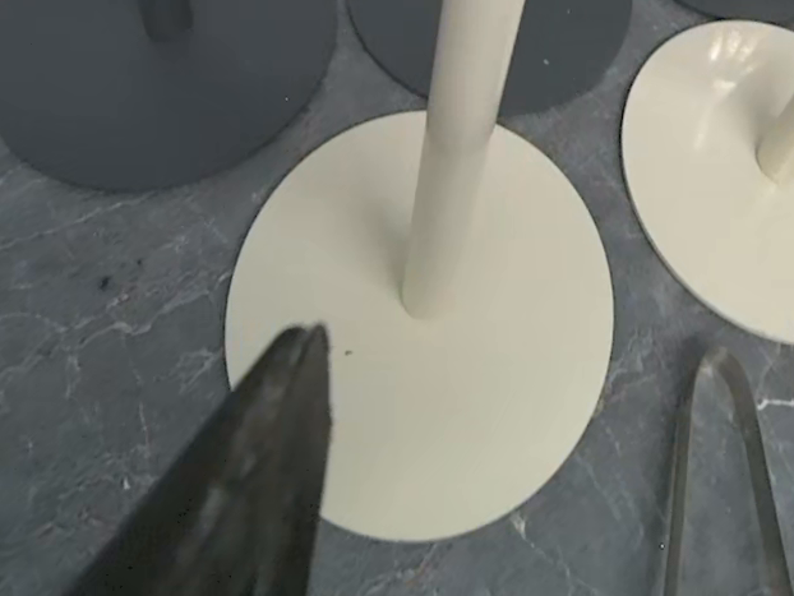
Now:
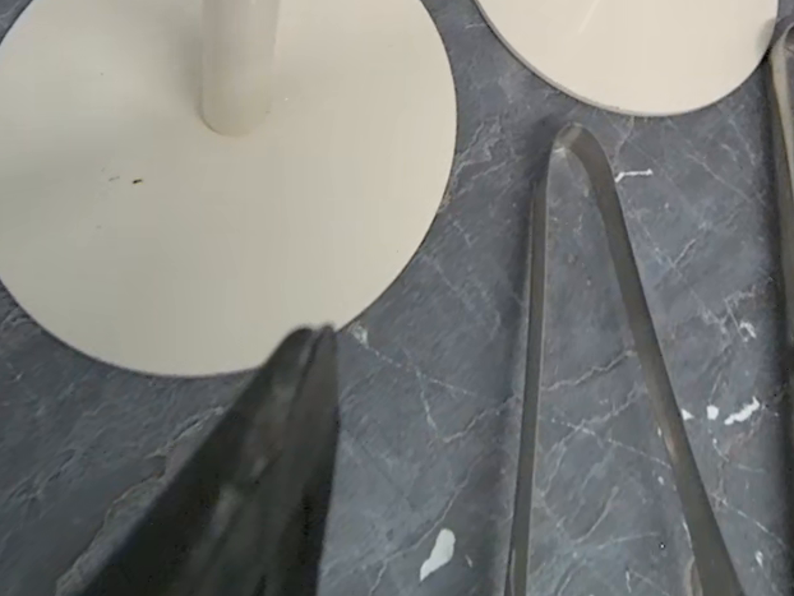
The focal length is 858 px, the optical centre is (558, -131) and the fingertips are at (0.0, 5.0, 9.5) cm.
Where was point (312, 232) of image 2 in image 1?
[481, 419]
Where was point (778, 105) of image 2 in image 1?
out of view
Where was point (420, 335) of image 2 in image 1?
[571, 534]
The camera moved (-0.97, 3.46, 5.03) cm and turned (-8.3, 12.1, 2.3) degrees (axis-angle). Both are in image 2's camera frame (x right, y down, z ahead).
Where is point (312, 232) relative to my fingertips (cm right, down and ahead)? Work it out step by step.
In image 1: (481, 419)
Lens distortion: small, but non-square pixels can throw off triangulation
Depth ≈ 25.4 cm
Right of the camera ≈ -7.3 cm
Down from the camera ≈ 10.1 cm
From the fingertips = (right, down, depth) - fingertips = (-7.3, 10.1, 25.4) - (0.0, 5.0, 9.5) = (-7.3, 5.1, 15.9) cm
Between the fingers? no
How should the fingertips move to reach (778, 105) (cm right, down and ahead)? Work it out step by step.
In image 1: out of view, so can't triangulate
Depth ≈ 32.6 cm
Right of the camera ≈ 8.4 cm
Down from the camera ≈ 8.4 cm
From the fingertips = (right, down, depth) - fingertips = (8.4, 8.4, 32.6) - (0.0, 5.0, 9.5) = (8.4, 3.4, 23.1) cm
Between the fingers? no
